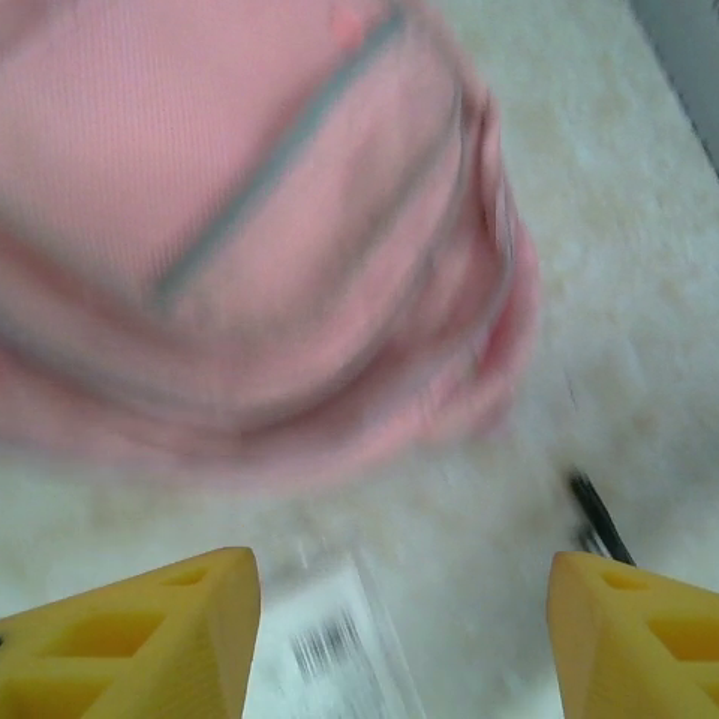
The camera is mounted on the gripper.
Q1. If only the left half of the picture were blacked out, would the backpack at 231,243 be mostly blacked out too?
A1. yes

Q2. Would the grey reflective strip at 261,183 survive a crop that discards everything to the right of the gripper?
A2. yes

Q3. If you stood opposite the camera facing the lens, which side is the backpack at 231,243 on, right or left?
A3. right

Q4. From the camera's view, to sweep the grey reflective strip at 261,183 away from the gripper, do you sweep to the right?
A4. no

